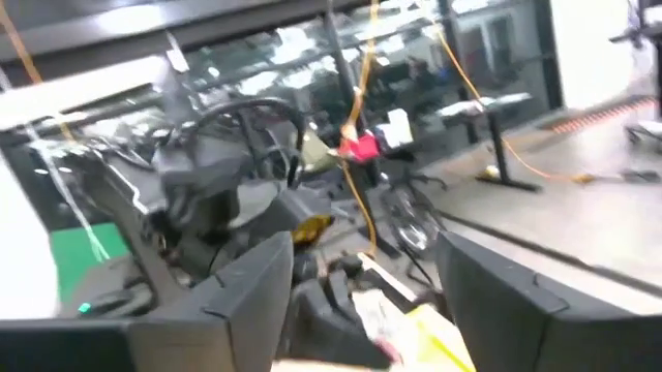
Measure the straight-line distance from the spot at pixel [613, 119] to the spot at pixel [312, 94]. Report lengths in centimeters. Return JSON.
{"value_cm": 360.9}
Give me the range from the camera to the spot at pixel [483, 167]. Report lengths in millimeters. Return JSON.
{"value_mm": 3795}
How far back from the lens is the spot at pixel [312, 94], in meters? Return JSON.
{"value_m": 3.779}
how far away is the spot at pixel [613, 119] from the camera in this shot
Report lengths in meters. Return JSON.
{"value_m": 3.980}
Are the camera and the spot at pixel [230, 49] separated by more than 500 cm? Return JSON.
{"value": false}
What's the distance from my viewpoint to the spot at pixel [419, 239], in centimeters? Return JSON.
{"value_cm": 217.4}
